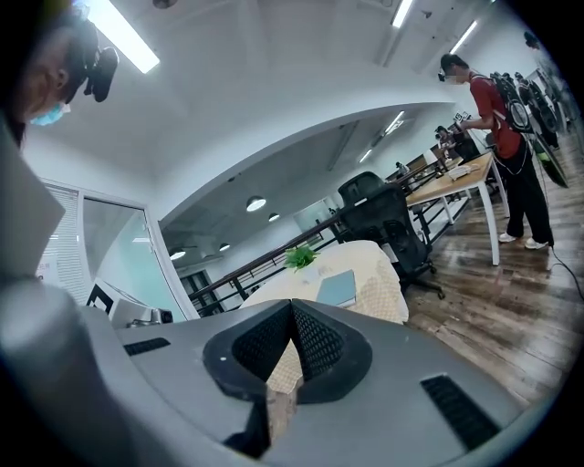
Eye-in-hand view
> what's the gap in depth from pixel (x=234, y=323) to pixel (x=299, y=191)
510 centimeters
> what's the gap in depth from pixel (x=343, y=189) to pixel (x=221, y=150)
60 centimeters
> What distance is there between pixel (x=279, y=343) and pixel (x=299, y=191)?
535 centimeters
